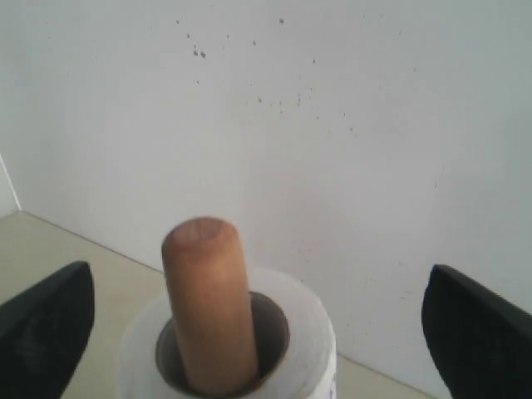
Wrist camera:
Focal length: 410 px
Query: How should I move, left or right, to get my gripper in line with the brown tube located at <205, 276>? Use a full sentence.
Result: For alignment with the brown tube located at <205, 276>, the direction of travel is left.
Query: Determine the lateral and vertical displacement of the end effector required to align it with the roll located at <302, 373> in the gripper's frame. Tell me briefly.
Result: You'd move 0.013 meters right and 0.037 meters down.
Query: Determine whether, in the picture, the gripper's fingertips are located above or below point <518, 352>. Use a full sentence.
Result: In the picture, the gripper's fingertips are above point <518, 352>.
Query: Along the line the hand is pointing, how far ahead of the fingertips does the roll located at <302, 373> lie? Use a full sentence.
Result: The along-axis distance from the fingertips to the roll located at <302, 373> works out to 0.006 meters.
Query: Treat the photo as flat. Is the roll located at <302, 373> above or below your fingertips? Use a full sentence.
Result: In the photo, the roll located at <302, 373> is below the fingertips.
